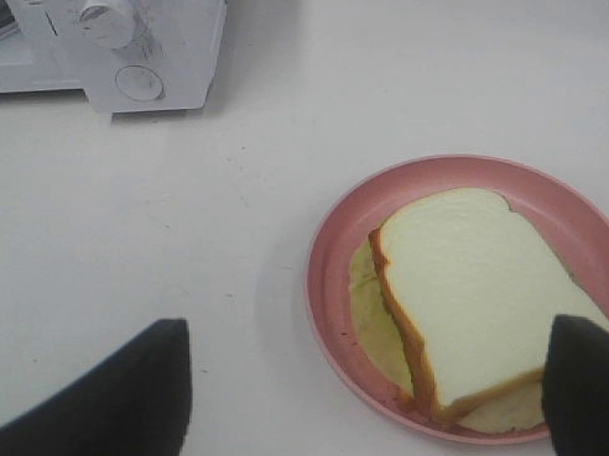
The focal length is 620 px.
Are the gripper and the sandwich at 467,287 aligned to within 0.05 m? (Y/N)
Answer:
N
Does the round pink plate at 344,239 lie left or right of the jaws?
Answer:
left
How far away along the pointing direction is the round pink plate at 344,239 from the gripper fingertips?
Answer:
~0.290 m
